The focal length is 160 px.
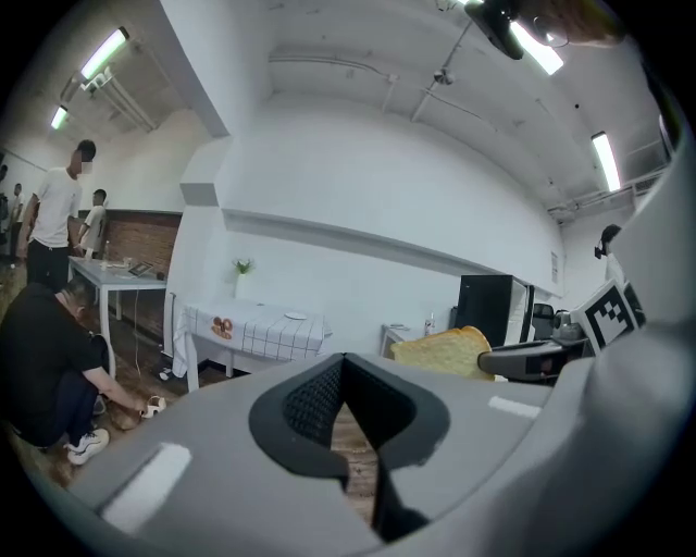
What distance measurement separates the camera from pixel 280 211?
1.179 metres

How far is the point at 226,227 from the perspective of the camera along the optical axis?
124.7cm

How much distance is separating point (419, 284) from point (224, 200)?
1.879m

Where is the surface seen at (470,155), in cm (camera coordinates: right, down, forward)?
(163.9, -160.8, 156.9)

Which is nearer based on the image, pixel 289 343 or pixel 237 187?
pixel 289 343

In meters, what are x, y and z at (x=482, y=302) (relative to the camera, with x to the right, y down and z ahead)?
(0.824, 0.163, 0.825)

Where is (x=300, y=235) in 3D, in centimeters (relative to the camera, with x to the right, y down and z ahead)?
(-38.8, -34.6, 134.5)

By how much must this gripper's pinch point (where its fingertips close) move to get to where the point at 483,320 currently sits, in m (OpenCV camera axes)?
(0.805, 0.210, 0.683)

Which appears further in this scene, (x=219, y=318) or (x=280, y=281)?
(x=280, y=281)

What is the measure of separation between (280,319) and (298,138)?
1.576 metres

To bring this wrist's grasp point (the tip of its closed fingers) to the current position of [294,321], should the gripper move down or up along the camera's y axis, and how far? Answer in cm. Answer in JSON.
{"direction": "down", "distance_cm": 22.9}

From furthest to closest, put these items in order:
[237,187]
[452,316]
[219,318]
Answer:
1. [452,316]
2. [237,187]
3. [219,318]

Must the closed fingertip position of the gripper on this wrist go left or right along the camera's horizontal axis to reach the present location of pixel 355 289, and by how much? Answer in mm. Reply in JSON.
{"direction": "right", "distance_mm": 65}

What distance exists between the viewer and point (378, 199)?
1308mm

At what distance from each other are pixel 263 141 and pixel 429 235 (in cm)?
176.5

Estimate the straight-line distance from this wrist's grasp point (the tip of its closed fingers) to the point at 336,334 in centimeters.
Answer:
132.5

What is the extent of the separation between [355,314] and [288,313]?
0.560 metres

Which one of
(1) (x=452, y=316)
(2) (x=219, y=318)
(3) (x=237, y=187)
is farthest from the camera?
(1) (x=452, y=316)

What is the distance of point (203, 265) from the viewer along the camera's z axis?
104.5 centimetres

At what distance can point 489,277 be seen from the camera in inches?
31.80

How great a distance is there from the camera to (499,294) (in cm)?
72.7

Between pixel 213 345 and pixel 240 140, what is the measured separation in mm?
1877

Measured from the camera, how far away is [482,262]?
1.453 m

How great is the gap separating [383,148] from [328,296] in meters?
1.514

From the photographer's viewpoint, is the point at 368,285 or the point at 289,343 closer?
the point at 289,343

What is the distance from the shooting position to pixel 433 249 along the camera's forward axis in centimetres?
136.0

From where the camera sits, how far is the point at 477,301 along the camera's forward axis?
853 millimetres
